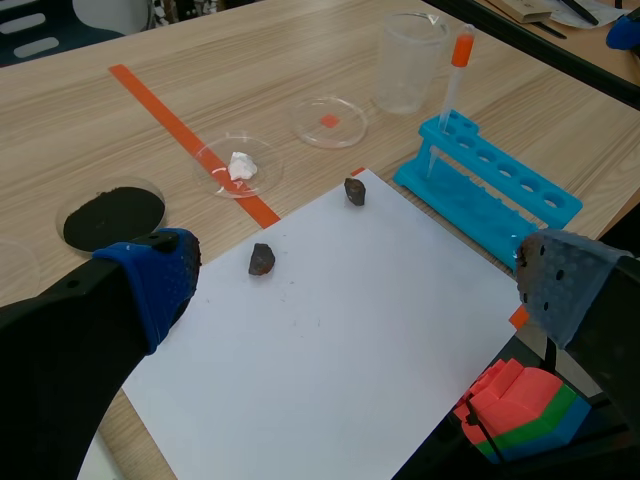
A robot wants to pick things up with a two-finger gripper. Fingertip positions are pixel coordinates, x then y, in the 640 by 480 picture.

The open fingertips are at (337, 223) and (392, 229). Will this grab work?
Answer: No

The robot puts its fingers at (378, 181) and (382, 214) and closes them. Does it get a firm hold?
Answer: No

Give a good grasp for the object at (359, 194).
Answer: [[330, 193], [377, 198]]

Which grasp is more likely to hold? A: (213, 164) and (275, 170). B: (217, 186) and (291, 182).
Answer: A

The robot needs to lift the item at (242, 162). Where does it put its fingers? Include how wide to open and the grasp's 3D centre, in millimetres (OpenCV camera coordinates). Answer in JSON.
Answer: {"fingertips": [[219, 169], [266, 170]], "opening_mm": 47, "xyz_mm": [-81, -78, 395]}

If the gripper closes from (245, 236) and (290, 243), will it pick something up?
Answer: No

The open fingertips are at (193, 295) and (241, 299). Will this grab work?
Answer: No

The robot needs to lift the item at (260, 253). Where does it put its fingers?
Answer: [[239, 260], [287, 266]]

